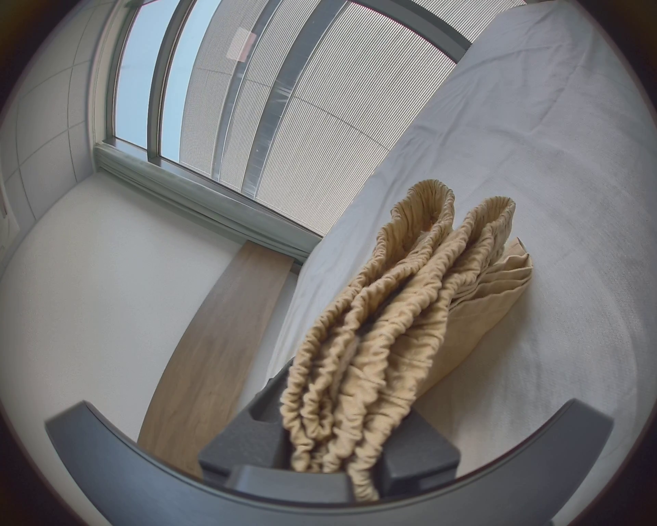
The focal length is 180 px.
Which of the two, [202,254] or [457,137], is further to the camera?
[202,254]

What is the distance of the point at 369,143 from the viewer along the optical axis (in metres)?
0.79

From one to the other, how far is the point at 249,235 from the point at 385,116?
109.7 cm

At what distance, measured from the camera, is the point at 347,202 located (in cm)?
103.2

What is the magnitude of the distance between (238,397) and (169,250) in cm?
103.5

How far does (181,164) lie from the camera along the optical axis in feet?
3.30

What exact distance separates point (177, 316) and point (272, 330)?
1.830ft

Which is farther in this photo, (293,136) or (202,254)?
(202,254)

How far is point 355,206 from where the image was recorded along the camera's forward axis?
0.79 meters

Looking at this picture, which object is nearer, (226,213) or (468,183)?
(468,183)

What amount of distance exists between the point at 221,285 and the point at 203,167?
0.85m

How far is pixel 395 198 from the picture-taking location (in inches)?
16.54

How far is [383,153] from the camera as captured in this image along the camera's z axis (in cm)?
81.0

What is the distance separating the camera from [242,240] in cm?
124.7

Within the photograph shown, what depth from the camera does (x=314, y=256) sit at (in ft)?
3.60

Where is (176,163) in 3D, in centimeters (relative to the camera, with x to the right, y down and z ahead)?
(-118.7, -78.4, 100.3)

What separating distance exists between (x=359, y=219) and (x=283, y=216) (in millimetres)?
715

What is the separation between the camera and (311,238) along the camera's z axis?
119.2 cm

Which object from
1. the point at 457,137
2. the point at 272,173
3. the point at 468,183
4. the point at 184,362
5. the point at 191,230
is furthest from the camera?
the point at 191,230

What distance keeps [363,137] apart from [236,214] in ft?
2.93

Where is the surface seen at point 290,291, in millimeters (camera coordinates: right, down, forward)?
(-253, 188, 1169)

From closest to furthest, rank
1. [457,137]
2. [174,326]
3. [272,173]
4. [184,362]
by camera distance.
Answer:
1. [457,137]
2. [184,362]
3. [174,326]
4. [272,173]

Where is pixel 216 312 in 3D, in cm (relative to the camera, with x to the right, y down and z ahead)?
(-62.6, 26.9, 87.4)
